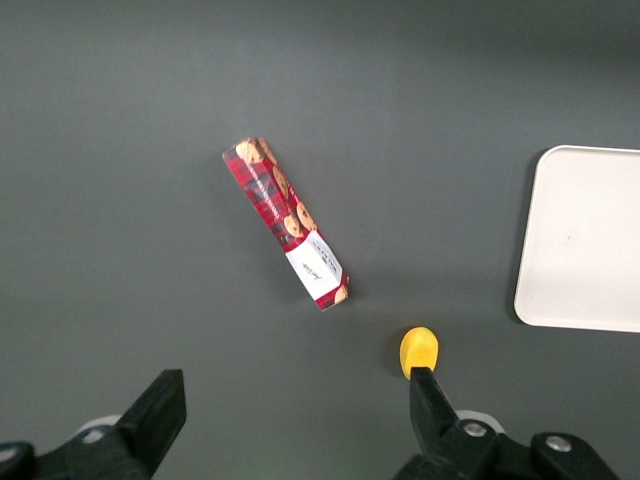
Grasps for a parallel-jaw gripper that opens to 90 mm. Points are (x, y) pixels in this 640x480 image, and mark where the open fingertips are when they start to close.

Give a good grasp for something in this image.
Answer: [[263, 241], [310, 212]]

